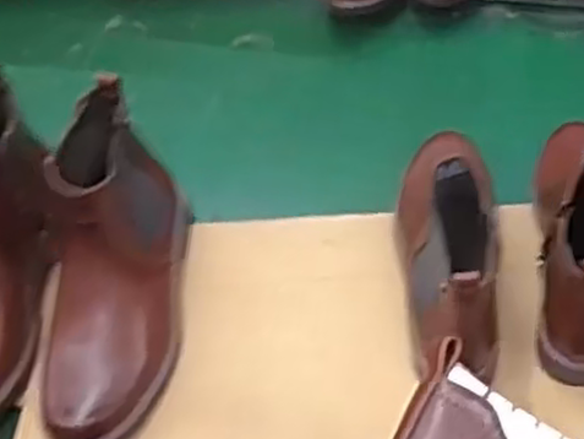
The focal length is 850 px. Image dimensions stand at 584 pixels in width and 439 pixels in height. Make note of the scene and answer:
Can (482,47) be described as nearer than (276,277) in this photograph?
No

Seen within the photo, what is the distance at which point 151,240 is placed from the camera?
785mm

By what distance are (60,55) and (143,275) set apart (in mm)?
400

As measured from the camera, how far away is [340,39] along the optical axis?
3.419 ft

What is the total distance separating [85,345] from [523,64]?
1.812ft

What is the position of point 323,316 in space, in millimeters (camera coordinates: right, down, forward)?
(30, 87, 777)

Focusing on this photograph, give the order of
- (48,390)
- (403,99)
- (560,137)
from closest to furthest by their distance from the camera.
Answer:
(48,390) < (560,137) < (403,99)

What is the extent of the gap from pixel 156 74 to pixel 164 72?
1.0 centimetres

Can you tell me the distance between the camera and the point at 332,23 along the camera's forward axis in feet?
3.490

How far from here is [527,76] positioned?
940 millimetres

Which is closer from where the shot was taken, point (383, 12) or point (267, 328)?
point (267, 328)

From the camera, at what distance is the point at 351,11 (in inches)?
41.13

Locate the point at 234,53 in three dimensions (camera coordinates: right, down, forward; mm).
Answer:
(-68, -202, 1051)

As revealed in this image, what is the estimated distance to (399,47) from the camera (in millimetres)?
1009

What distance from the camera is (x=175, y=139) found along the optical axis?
3.122ft

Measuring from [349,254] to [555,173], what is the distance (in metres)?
0.212

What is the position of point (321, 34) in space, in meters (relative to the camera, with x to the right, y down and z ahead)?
(0.036, -0.229, 1.053)

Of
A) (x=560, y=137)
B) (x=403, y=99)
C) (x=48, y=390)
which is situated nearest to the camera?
(x=48, y=390)

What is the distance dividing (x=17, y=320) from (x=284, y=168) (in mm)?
289

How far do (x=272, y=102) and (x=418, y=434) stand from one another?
662mm

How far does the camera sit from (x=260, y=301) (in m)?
0.796

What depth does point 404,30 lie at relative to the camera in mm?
1024

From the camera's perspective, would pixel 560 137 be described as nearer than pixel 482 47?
Yes
